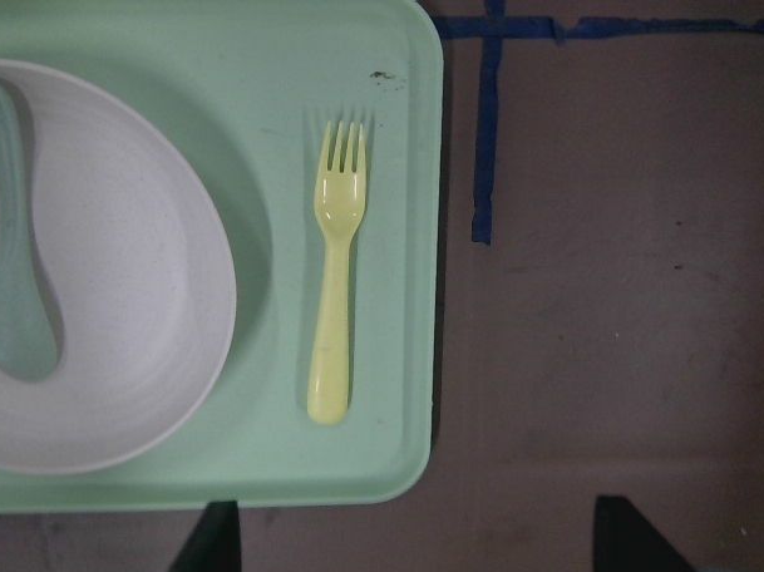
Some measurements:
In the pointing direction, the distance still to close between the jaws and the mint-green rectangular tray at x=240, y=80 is 13 cm.
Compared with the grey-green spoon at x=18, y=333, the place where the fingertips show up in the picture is lower.
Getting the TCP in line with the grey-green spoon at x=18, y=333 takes 19 cm to the left and 3 cm up.
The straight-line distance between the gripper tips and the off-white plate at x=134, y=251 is 20 cm.
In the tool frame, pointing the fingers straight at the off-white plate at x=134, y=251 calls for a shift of 13 cm to the left and 7 cm up.
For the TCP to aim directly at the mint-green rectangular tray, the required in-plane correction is 7 cm to the left and 15 cm up.
